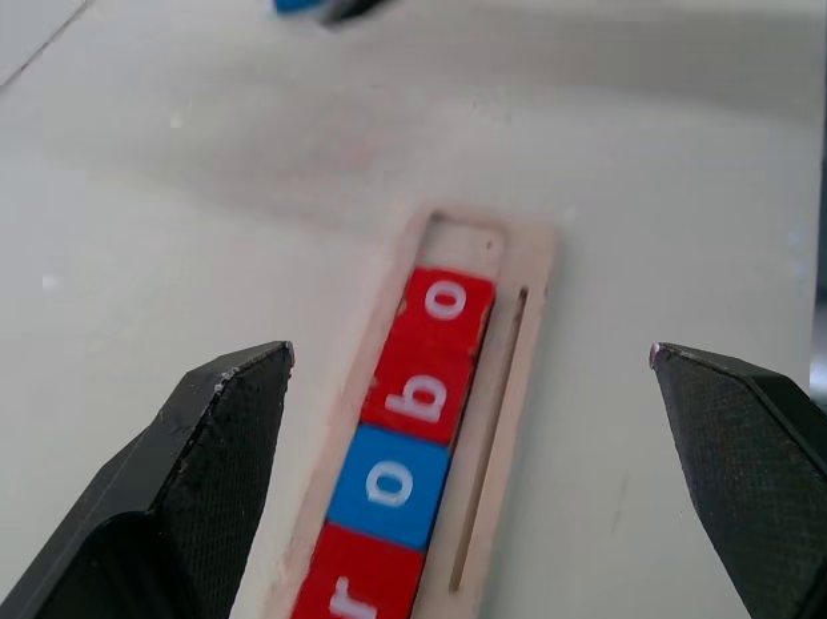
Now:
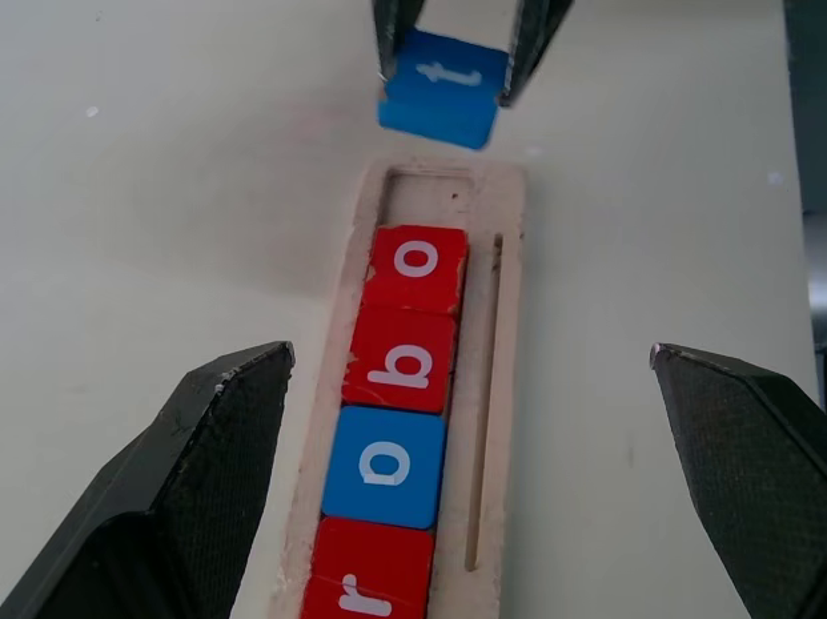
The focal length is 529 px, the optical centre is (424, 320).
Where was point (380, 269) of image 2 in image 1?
[411, 304]
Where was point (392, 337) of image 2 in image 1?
[413, 369]
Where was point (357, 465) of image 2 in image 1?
[364, 481]
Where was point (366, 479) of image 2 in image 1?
[371, 496]
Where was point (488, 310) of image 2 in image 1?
[504, 356]
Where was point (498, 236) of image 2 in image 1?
[524, 288]
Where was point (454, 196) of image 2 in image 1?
[489, 246]
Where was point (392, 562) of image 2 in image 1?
[383, 574]
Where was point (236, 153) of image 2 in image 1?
[297, 180]
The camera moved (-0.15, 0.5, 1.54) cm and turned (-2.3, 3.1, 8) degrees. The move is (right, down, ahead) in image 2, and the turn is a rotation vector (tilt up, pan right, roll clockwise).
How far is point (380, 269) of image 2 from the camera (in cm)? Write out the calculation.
Match in image 1: (411, 304)
Lens distortion: small
Corrected for the turn = (411, 304) rotated by (2.3, -3.1, -8) degrees = (379, 287)
Disparity in y = 287 - 269 = 18 px
Pixels from centre = 287 - 320 = -33 px
Depth = (focal length * move down - pixels from centre * move ahead) / disparity = (529 * 0.5 - (-33) * 1.54) / 18 = (264.5 - (-50.82)) / 18 = 315.32 / 18 = 17.5 cm
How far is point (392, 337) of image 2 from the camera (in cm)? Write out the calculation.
Match in image 1: (413, 369)
Lens distortion: small
Corrected for the turn = (413, 369) rotated by (2.3, -3.1, -8) degrees = (390, 351)
Disparity in y = 351 - 337 = 14 px
Pixels from centre = 351 - 320 = 31 px
Depth = (focal length * move down - pixels from centre * move ahead) / disparity = (529 * 0.5 - 31 * 1.54) / 14 = (264.5 - 47.74) / 14 = 216.76 / 14 = 15.5 cm
